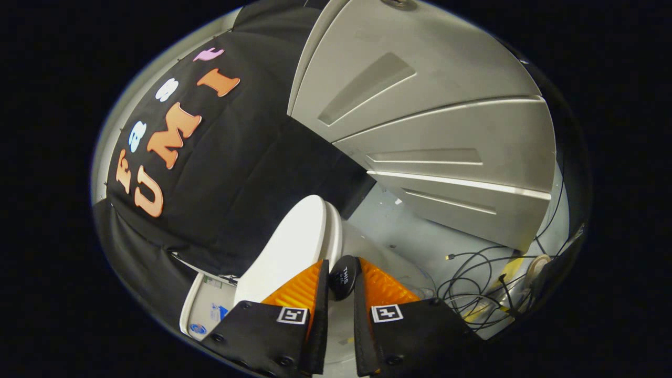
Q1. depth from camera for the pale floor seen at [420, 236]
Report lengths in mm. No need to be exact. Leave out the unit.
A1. 541

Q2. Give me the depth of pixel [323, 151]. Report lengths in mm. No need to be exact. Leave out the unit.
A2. 1045

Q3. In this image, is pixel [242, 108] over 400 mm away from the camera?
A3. Yes.

